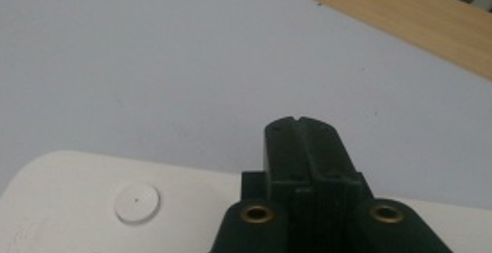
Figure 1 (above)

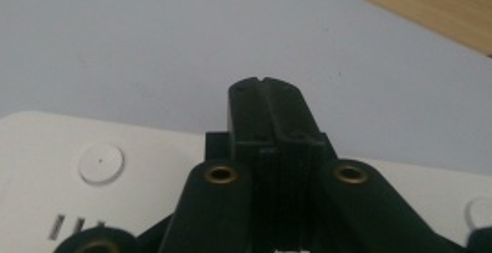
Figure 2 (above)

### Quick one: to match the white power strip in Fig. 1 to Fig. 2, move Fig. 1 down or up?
up

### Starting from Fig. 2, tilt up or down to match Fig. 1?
up

